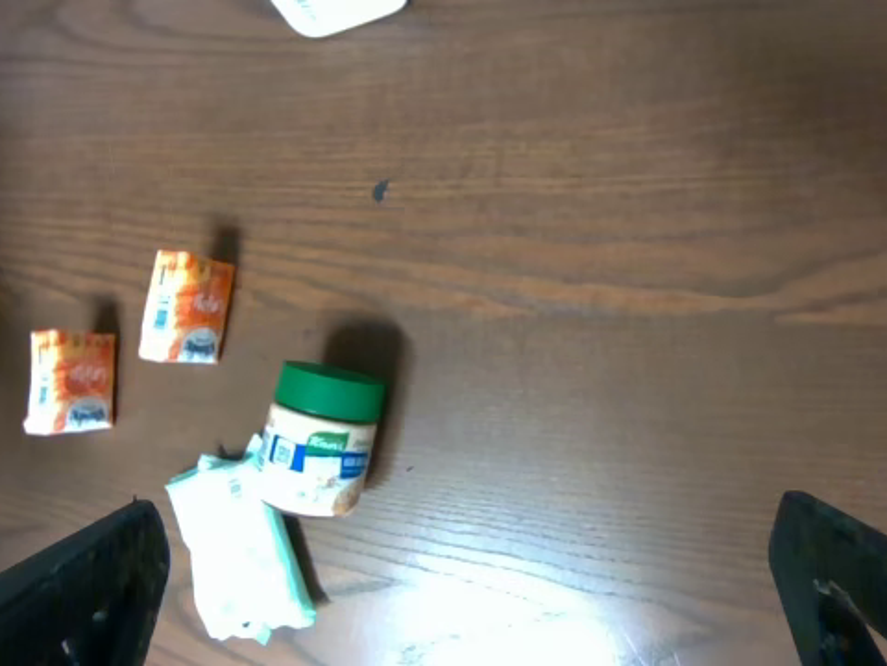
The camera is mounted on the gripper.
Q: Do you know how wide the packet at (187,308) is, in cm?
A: About 5.2 centimeters.
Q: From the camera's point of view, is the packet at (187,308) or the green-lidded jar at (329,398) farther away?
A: The packet.
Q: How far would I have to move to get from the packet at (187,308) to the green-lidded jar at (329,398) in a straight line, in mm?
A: About 133 millimeters.
